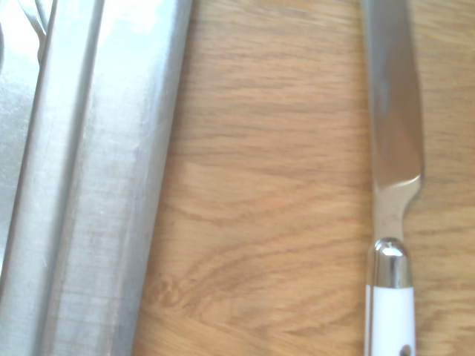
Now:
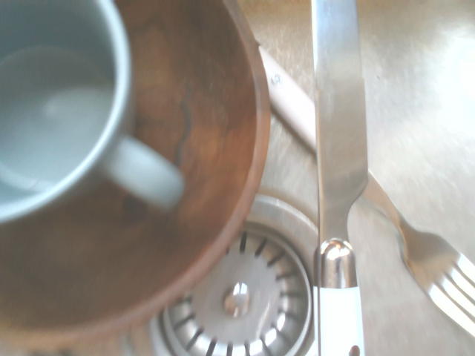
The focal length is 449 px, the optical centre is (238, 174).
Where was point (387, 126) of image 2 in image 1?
out of view
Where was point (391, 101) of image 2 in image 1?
out of view
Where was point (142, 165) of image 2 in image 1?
out of view
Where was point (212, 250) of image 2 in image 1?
out of view
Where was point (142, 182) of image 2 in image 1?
out of view
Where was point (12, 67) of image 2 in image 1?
out of view
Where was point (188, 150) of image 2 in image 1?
out of view
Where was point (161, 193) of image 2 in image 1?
out of view
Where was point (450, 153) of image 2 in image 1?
out of view
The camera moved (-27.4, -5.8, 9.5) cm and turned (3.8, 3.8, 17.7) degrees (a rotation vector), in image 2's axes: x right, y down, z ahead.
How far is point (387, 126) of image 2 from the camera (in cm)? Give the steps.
Match in image 1: out of view, so can't triangulate
Depth ≈ 24.9 cm
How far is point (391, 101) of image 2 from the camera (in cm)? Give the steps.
Match in image 1: out of view, so can't triangulate
Depth ≈ 25.1 cm
